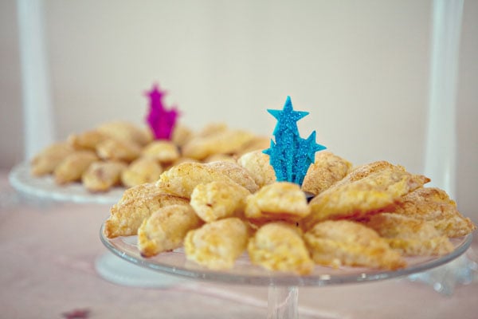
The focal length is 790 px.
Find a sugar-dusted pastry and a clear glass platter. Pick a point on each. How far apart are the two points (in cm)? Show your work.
Sugar-dusted pastry: at (362, 196), depth ≈ 58.1 cm
Clear glass platter: at (272, 277), depth ≈ 54.7 cm
Gap across the image ≈ 8.6 cm
Depth gap = 58.1 - 54.7 = 3.4 cm
Straight-line distance = sqrt(gap across the image^2 + depth gap^2) = sqrt(8.6^2 + 3.4^2) = 9.2 cm
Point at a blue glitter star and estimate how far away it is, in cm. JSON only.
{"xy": [291, 146], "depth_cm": 66.4}
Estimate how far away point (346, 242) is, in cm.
56.1
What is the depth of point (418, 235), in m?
0.58
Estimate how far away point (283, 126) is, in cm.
66.8
